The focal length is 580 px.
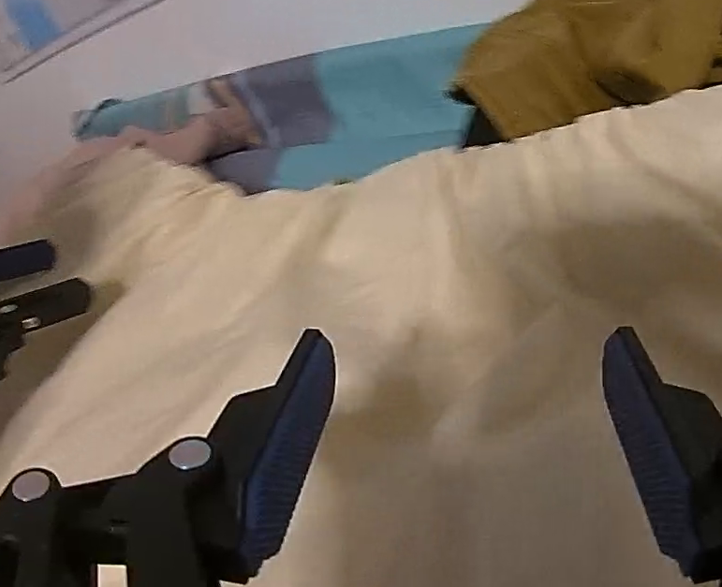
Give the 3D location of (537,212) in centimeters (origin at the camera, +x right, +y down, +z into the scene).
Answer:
(5.5, -2.5, 17.5)

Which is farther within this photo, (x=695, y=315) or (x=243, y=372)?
(x=243, y=372)

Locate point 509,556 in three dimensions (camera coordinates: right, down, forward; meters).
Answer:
(0.034, 0.068, 0.133)

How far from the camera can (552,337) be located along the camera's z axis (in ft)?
0.523

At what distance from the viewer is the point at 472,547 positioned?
14.0 cm

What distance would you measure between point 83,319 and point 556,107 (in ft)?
0.835

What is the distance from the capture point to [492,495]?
0.481 feet

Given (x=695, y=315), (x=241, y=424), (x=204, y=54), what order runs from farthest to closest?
(x=204, y=54)
(x=695, y=315)
(x=241, y=424)

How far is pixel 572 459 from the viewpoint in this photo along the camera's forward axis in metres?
0.139

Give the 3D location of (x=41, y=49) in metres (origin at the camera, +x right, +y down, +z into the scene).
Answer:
(-0.460, -0.310, 0.668)

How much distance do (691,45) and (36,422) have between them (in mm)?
330

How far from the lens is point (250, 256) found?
0.263 meters

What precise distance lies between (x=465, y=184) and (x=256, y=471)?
0.151 meters

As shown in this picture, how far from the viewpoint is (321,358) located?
114 millimetres

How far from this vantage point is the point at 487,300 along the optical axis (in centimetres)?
18.2

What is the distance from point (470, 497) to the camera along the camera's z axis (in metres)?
0.150

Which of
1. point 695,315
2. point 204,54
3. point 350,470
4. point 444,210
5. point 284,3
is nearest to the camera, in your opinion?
point 695,315

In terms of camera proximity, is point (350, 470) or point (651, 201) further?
point (350, 470)

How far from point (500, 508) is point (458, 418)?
0.107ft

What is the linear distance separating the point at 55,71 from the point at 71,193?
0.443 meters

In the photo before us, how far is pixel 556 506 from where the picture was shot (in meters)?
0.134

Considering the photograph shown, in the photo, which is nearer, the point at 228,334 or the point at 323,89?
the point at 228,334

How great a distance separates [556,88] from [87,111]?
0.681m
